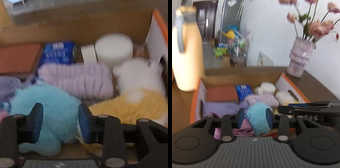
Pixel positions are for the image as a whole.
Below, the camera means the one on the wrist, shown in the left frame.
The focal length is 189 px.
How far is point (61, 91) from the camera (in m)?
0.215
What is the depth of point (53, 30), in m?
0.323
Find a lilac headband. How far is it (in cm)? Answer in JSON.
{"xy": [75, 80], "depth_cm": 22.8}
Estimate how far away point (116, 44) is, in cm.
27.9
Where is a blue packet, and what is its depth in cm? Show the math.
Pixel: (59, 52)
Opposite edges: (41, 55), (76, 52)
Size in pixels = √((76 - 41)² + (55 - 52)²) = 35 px
Actual size ≈ 5.9 cm
Depth = focal length × actual size / size in pixels = 189 × 5.9 / 35 = 31.9 cm
